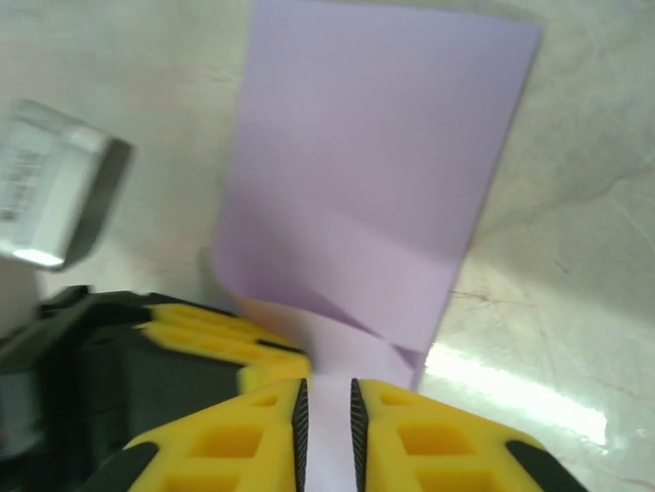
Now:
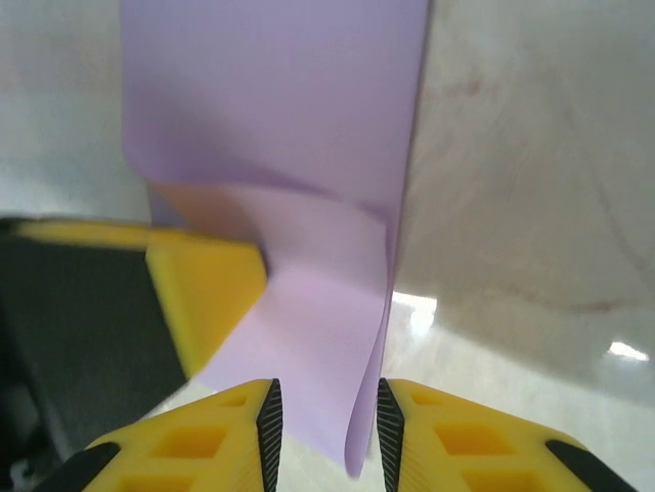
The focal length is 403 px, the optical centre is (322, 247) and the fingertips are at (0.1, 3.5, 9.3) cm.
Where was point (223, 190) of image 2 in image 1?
[290, 309]
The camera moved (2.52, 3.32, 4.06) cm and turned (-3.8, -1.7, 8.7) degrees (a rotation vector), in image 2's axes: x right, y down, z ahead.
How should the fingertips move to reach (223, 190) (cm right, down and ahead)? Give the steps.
Same point in image 1: (290, 309)
Lens distortion: small
Without the rotation = (290, 309) rotated by (3.8, 1.7, -8.7) degrees = (310, 285)
Disparity in y = 285 - 190 = 95 px
Pixels from centre = 285 - 247 = 38 px
Depth = (focal length * move down - pixels from centre * move ahead) / disparity = (403 * 3.32 - 38 * 4.06) / 95 = (1337.96 - 154.28) / 95 = 1183.68 / 95 = 12.5 cm
Right of the camera = (x - centre x) * depth / focal length = (223 - 322) * 12.5 / 403 = -3.1 cm
Down from the camera = (y - centre y) * depth / focal length = (190 - 247) * 12.5 / 403 = -1.8 cm
Offset = (right, down, depth) - fingertips = (-3.1, -1.8, 12.5) - (0.1, 3.5, 9.3) = (-3.2, -5.3, 3.2) cm
Between the fingers? no
